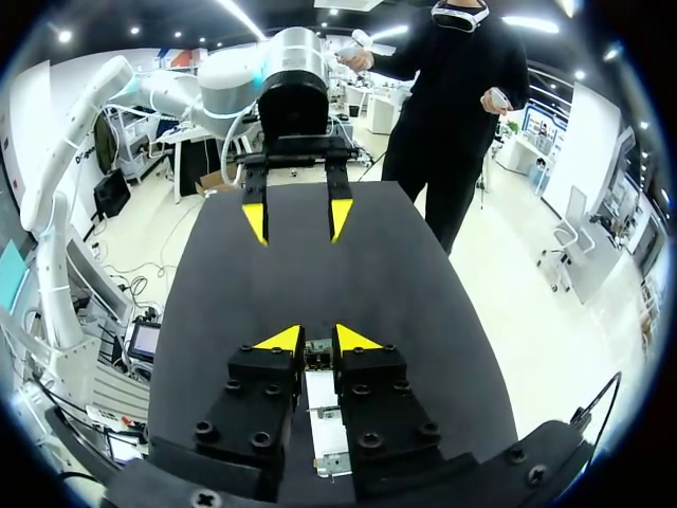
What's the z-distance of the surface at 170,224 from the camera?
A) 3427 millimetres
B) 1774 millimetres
B
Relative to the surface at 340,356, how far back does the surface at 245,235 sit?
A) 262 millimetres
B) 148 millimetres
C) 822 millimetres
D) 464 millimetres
D
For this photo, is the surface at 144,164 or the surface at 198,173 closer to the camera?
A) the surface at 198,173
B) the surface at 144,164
A
